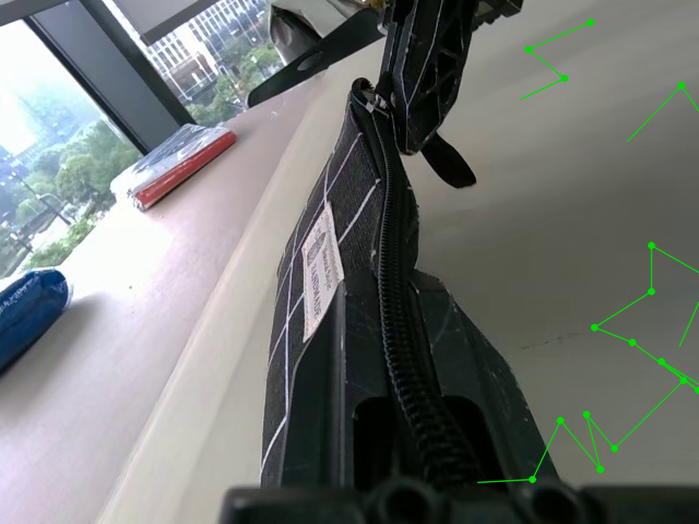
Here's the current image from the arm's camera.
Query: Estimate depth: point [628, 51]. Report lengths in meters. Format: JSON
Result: {"result_m": 0.254}
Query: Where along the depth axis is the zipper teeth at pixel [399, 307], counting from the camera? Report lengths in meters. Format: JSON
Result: {"result_m": 0.074}
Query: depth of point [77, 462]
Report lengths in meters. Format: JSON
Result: {"result_m": 0.242}
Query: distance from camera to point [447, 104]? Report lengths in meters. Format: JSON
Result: {"result_m": 0.143}
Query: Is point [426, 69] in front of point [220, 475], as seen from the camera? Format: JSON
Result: {"result": true}
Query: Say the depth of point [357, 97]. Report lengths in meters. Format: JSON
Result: {"result_m": 0.158}
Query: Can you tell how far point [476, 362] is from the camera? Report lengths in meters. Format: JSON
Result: {"result_m": 0.067}
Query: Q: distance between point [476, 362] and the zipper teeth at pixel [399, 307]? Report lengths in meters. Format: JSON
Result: {"result_m": 0.016}
